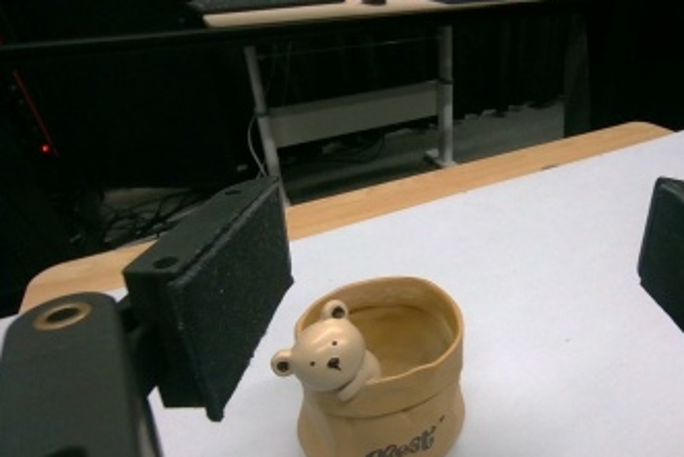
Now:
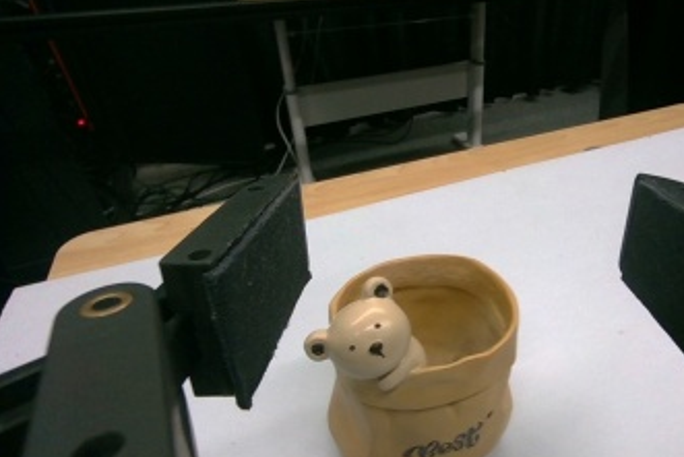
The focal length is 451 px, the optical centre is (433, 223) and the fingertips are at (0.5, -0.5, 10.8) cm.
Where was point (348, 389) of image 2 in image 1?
[312, 402]
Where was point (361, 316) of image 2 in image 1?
[321, 335]
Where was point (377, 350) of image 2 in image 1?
[334, 365]
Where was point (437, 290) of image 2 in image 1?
[395, 309]
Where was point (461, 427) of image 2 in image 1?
[416, 430]
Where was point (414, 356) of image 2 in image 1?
[368, 369]
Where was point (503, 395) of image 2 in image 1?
[453, 401]
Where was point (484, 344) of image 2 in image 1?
[438, 355]
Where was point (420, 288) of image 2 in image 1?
[379, 307]
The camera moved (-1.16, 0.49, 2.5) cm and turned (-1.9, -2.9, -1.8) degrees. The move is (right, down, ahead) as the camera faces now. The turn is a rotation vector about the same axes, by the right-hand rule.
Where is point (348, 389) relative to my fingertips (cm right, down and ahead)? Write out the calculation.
Same point in image 1: (312, 402)
Lens distortion: small
With the camera's turn undone = (312, 402) rotated by (1.9, 2.9, 1.8) degrees = (332, 379)
Parallax in x = 332 - 348 = -16 px
Pixels from centre = 332 - 433 = -101 px
Depth = (focal length * move right - pixels from centre * move ahead) / parallax = (451 * (-1.16) - (-101) * 2.5) / (-16) = (-523.16 - (-252.5)) / (-16) = -270.66 / (-16) = 16.9 cm
Right of the camera = (x - centre x) * depth / focal length = (348 - 433) * 16.9 / 451 = -3.2 cm
Down from the camera = (y - centre y) * depth / focal length = (389 - 223) * 16.9 / 451 = 6.2 cm
From the fingertips = (right, down, depth) - fingertips = (-3.2, 6.2, 16.9) - (0.5, -0.5, 10.8) = (-3.7, 6.7, 6.1) cm
Between the fingers? no
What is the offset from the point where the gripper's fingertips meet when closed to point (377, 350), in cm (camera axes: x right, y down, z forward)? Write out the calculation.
Same point in image 1: (334, 365)
Lens distortion: small
With the camera's turn undone = (334, 365) rotated by (1.9, 2.9, 1.8) degrees = (354, 345)
Parallax in x = 354 - 377 = -23 px
Pixels from centre = 354 - 433 = -79 px
Depth = (focal length * move right - pixels from centre * move ahead) / parallax = (451 * (-1.16) - (-79) * 2.5) / (-23) = (-523.16 - (-197.5)) / (-23) = -325.66 / (-23) = 14.2 cm
Right of the camera = (x - centre x) * depth / focal length = (377 - 433) * 14.2 / 451 = -1.8 cm
Down from the camera = (y - centre y) * depth / focal length = (350 - 223) * 14.2 / 451 = 4.0 cm
From the fingertips = (right, down, depth) - fingertips = (-1.8, 4.0, 14.2) - (0.5, -0.5, 10.8) = (-2.3, 4.5, 3.4) cm
Between the fingers? no
